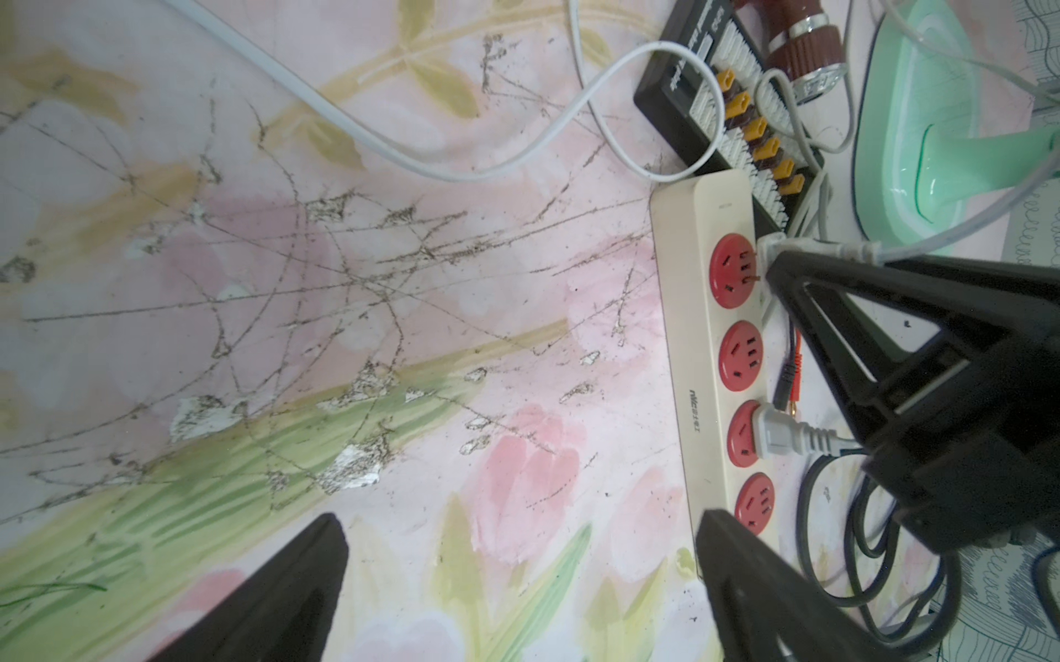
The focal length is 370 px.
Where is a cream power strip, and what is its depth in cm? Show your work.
Position in the image: (701, 210)
Endpoints: (671, 367), (762, 358)
Size in pixels = sqrt((762 - 671)^2 + (367 - 358)^2) = 91 px
True size ≈ 4.9 cm
Distance = focal length * true size / size in pixels = 370 * 4.9 / 91 = 19.9 cm
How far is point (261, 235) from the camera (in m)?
0.125
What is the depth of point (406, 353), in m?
0.151
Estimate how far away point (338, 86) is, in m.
0.132
